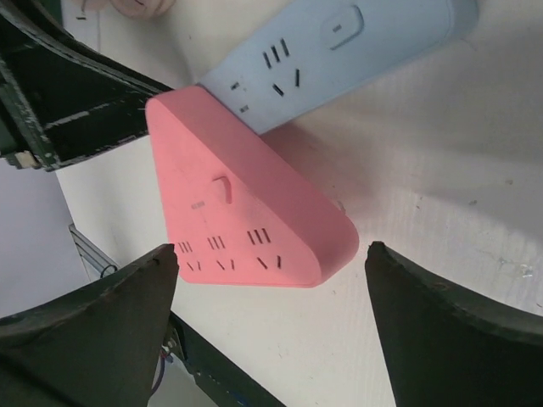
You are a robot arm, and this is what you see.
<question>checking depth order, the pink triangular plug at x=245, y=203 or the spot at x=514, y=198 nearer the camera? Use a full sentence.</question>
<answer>Depth-wise, of the pink triangular plug at x=245, y=203 and the spot at x=514, y=198, the nearer is the spot at x=514, y=198.</answer>
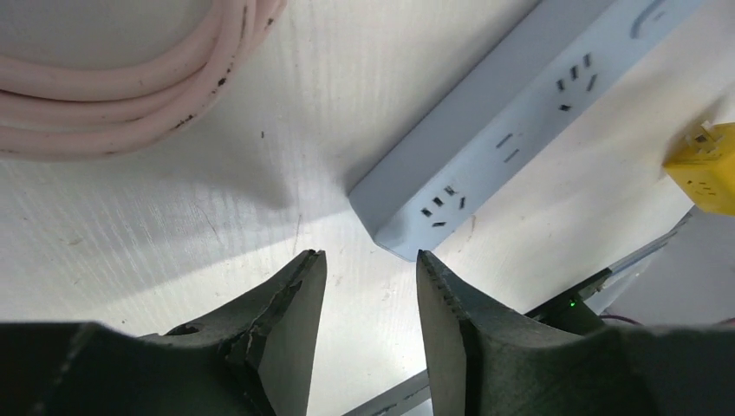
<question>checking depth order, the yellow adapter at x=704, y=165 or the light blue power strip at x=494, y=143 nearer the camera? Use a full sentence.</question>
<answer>Depth-wise, of the yellow adapter at x=704, y=165 and the light blue power strip at x=494, y=143, the nearer is the light blue power strip.</answer>
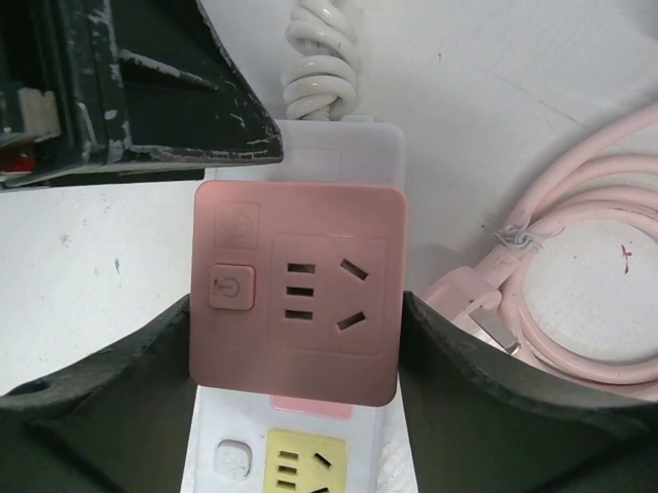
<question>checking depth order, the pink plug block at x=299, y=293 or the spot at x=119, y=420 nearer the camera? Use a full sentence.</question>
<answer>Depth-wise, of the pink plug block at x=299, y=293 and the spot at x=119, y=420, the nearer is the spot at x=119, y=420.</answer>
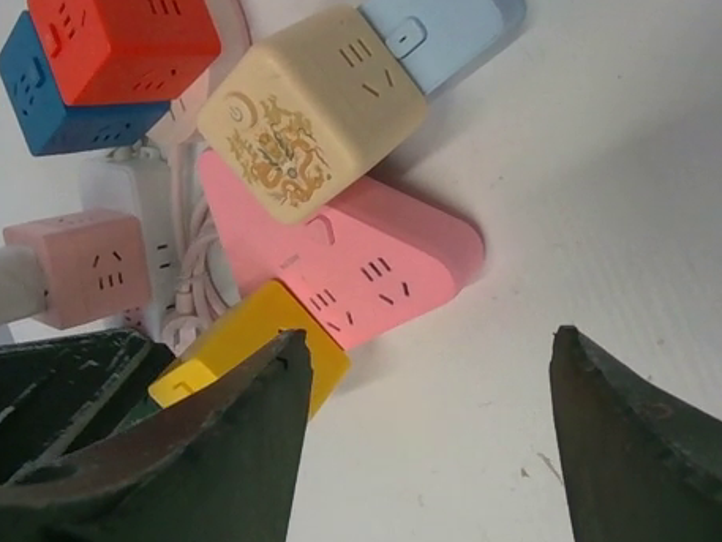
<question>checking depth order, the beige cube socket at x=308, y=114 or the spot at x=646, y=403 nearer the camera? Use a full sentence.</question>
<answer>Depth-wise, of the beige cube socket at x=308, y=114 and the spot at x=646, y=403, the nearer is the spot at x=646, y=403.</answer>
